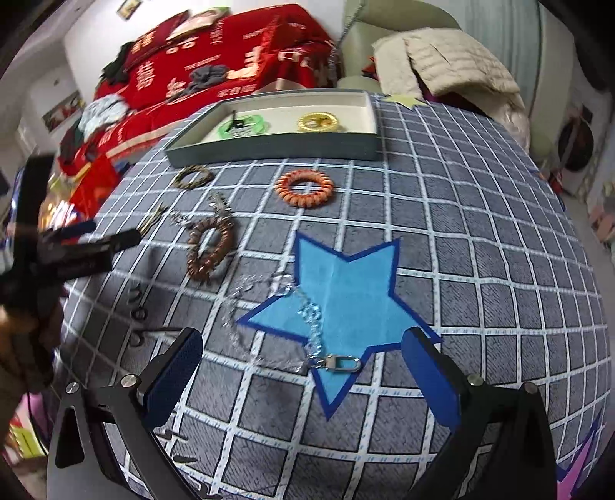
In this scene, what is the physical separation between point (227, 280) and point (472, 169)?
0.316 meters

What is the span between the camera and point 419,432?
10.1cm

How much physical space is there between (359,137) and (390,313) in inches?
7.29

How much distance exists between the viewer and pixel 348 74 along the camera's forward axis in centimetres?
79.8

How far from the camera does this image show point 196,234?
186mm

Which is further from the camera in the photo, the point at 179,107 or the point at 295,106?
the point at 179,107

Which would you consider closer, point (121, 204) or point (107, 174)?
point (121, 204)

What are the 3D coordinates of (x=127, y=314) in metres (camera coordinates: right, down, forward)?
(-0.159, 0.047, 0.169)

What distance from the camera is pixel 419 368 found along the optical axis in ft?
0.276

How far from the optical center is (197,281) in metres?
0.180

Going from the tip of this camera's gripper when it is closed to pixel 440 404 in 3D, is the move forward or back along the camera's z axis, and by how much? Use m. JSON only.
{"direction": "back", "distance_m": 0.066}

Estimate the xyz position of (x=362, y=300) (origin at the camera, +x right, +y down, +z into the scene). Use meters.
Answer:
(0.042, 0.026, 0.155)

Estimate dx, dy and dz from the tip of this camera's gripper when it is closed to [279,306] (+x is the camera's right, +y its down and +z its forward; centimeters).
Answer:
(-1.6, -0.7, 3.2)

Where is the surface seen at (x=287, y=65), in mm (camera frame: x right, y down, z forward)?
(-55, -799, 709)

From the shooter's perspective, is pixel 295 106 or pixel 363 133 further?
pixel 295 106

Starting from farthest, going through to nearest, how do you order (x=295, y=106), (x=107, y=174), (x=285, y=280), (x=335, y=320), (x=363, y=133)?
(x=107, y=174) > (x=295, y=106) > (x=363, y=133) > (x=285, y=280) > (x=335, y=320)

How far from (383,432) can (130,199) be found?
401 millimetres

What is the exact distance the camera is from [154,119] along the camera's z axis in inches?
40.86

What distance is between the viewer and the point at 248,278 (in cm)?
17.6

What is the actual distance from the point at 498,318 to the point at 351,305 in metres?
0.120

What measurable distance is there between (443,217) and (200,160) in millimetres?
303

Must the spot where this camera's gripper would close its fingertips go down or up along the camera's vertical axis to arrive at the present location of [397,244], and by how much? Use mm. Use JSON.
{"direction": "up", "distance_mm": 51}

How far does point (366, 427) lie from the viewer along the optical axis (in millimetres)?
109

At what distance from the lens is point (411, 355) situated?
94mm

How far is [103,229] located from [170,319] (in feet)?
0.726

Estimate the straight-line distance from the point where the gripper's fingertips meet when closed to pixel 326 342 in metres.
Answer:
0.024

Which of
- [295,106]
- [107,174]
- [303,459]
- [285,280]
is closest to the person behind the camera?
[303,459]
